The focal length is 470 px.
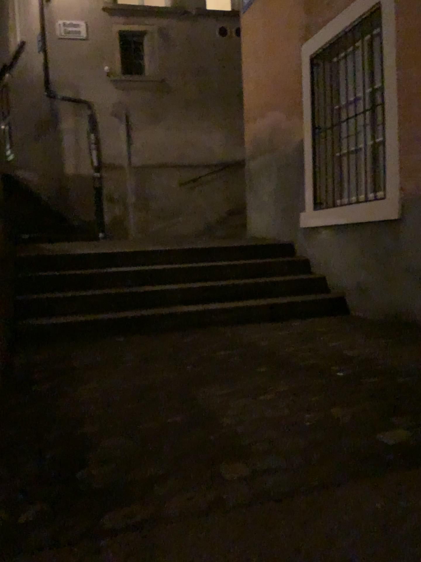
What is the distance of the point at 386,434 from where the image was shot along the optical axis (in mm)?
1584

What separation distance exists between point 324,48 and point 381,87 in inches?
41.7

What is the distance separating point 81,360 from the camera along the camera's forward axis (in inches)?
109

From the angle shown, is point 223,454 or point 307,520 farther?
point 223,454

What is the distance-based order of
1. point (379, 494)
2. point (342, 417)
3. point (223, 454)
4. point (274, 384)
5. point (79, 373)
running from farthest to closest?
point (79, 373)
point (274, 384)
point (342, 417)
point (223, 454)
point (379, 494)

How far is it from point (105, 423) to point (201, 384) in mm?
577

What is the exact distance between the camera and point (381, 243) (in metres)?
3.54

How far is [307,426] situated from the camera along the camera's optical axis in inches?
66.7

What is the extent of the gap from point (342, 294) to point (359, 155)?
3.84ft

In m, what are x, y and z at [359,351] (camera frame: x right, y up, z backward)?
(0.87, -0.44, -2.72)

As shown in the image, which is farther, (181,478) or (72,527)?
(181,478)

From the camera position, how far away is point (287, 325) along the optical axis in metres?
3.58

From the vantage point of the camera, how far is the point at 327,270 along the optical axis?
4340 mm

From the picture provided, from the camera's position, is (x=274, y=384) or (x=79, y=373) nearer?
(x=274, y=384)

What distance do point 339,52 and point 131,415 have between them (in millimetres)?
3670

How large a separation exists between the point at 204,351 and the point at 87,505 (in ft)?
5.50

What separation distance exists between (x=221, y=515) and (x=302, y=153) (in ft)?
13.2

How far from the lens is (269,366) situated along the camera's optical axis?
2.49 metres

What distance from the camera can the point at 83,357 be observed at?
2822mm

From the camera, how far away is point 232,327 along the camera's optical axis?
3.57 meters

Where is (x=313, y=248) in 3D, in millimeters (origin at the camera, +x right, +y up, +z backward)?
(1020, 262, -4605)

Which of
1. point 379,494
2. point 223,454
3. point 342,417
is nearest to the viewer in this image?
point 379,494

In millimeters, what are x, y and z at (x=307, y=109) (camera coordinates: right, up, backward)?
(940, 1591, -4531)
